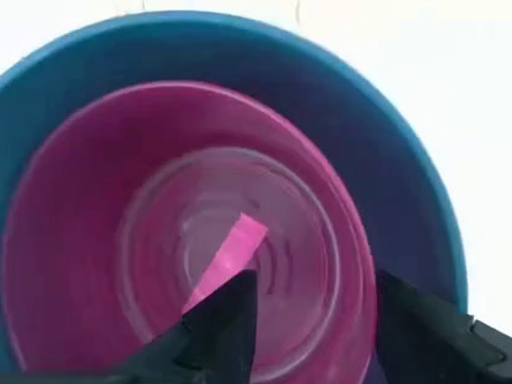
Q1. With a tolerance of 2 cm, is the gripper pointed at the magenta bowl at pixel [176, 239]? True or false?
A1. False

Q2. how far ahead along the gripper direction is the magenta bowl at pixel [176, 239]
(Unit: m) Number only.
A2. 0.052

